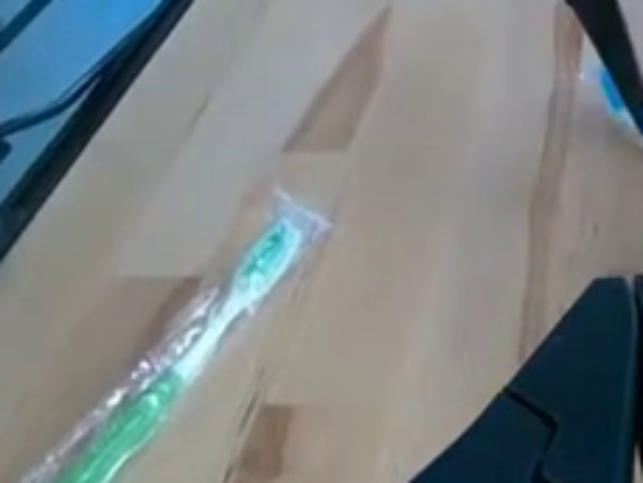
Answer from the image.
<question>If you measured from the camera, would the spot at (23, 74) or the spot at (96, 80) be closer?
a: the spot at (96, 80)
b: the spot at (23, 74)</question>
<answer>a</answer>
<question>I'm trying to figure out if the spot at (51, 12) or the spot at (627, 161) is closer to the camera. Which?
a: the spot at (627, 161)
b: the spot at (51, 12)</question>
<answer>a</answer>
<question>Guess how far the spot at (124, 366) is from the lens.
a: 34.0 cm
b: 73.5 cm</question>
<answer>a</answer>
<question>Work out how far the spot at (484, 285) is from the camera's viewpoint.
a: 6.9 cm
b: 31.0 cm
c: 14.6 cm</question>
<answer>b</answer>
